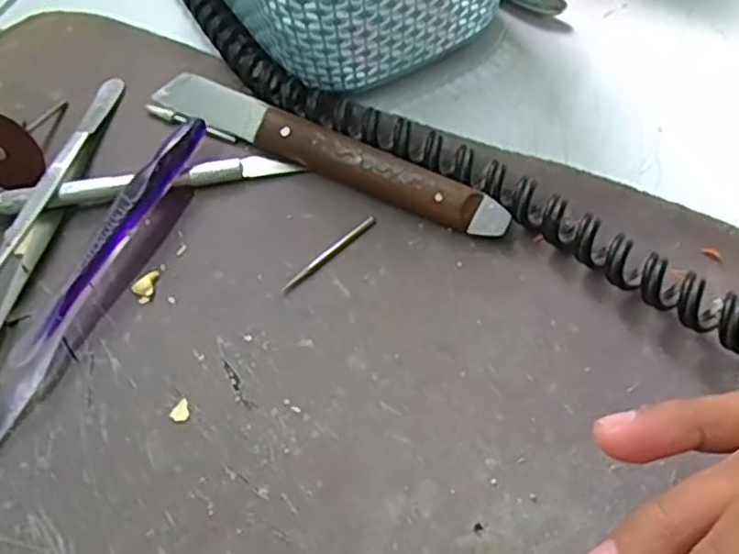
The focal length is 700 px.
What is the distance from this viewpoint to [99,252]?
23.8 centimetres

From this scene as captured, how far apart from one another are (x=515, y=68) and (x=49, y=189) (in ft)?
0.632

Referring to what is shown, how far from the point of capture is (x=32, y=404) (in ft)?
0.740

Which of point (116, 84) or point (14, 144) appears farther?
point (116, 84)

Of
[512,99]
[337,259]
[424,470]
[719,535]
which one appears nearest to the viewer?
[719,535]

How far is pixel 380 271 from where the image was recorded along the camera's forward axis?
0.810 feet

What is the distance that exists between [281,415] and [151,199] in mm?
92

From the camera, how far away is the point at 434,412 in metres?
0.220

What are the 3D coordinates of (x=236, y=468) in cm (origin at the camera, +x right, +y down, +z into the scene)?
(-4.0, 5.8, 21.3)

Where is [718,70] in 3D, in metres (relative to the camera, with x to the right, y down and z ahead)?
(0.146, -0.086, 0.294)

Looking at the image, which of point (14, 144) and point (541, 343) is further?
point (14, 144)

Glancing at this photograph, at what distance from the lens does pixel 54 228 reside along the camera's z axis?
26.1 centimetres

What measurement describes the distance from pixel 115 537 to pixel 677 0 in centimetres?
31.0

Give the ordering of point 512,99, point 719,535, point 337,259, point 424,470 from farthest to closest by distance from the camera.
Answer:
1. point 512,99
2. point 337,259
3. point 424,470
4. point 719,535

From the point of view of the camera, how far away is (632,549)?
0.148 metres

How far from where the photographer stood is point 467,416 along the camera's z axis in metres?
0.219

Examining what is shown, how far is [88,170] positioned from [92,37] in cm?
7.9

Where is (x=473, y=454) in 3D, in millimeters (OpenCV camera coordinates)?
(31, 53, 212)

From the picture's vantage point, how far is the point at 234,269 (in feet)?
0.821

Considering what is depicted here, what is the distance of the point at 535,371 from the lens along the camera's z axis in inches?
8.85

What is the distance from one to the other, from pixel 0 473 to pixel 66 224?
9.4 centimetres

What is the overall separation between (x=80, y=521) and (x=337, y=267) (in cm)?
11.3

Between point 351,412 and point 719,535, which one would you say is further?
point 351,412
